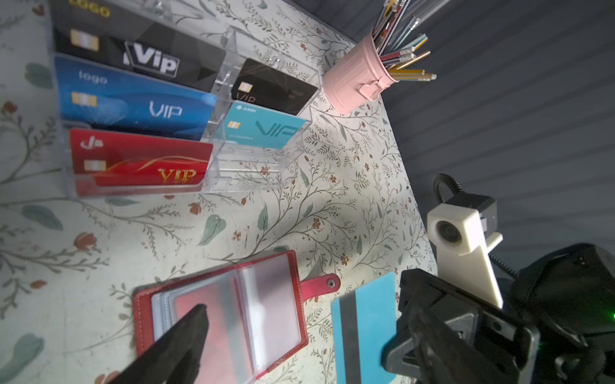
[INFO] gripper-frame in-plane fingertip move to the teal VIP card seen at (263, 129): 4.4 cm to the left, 4.1 cm up
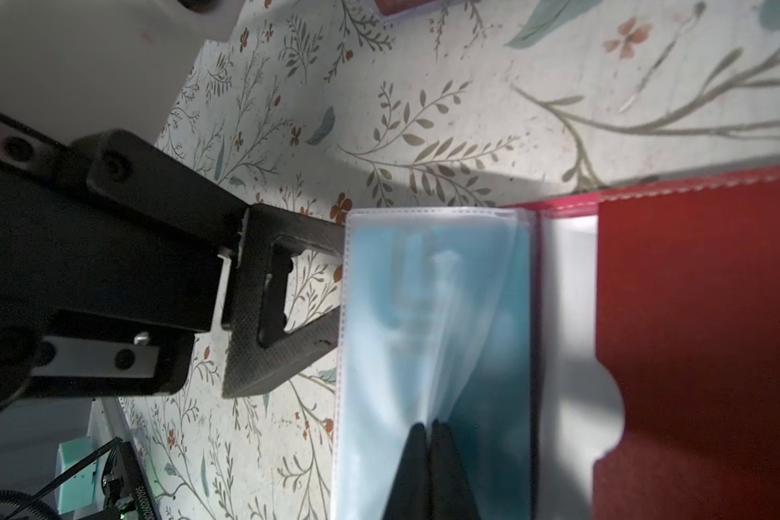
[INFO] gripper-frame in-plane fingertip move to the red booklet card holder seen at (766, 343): 6.8 cm to the right, 3.9 cm up
